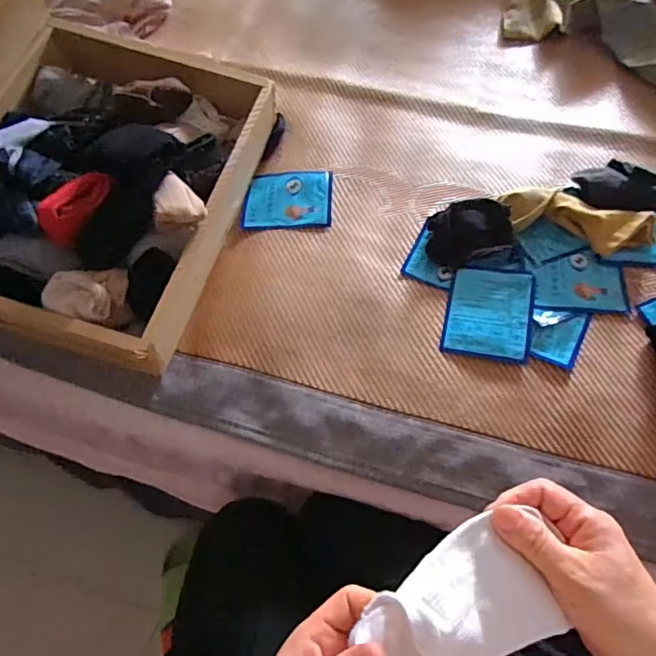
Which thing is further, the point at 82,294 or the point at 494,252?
the point at 494,252

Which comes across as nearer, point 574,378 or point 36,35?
point 574,378

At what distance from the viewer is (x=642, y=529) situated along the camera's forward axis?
0.459 meters

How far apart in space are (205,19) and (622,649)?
933 millimetres

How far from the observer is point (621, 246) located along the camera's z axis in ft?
1.827

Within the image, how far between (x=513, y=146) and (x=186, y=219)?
0.423 metres

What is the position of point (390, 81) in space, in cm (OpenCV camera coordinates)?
(9.0, -35.2, 74.9)

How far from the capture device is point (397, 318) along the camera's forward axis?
55.8 cm

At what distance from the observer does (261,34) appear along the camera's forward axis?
0.808 m

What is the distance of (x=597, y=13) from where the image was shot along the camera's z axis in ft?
2.405

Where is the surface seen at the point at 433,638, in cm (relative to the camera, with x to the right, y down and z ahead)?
(5.8, 17.3, 28.9)

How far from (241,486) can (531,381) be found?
1.176ft

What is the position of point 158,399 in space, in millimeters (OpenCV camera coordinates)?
(-177, 74, 550)

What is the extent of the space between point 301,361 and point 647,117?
57.5 cm

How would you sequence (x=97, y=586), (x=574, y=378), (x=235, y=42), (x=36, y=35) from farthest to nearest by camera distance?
(x=97, y=586), (x=235, y=42), (x=36, y=35), (x=574, y=378)

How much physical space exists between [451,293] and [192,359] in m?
0.288

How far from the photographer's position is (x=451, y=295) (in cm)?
56.5

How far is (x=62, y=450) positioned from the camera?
72.0 centimetres

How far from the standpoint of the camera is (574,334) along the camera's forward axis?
526 mm

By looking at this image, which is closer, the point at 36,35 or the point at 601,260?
the point at 601,260

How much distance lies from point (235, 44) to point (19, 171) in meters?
0.423

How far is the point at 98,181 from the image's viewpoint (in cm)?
52.6

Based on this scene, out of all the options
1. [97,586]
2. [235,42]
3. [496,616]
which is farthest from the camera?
[97,586]
